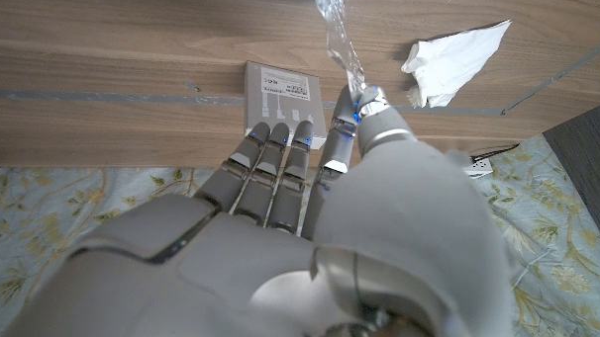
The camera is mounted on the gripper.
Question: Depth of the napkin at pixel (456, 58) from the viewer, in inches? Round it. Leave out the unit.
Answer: 13

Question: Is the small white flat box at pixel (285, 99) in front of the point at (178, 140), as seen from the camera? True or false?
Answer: True

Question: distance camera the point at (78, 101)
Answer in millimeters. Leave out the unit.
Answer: 343

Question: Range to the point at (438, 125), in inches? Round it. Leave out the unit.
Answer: 19

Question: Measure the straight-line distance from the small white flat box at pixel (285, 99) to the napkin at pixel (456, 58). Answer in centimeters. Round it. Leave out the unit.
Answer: 25

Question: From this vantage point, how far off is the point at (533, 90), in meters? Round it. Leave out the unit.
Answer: 0.42

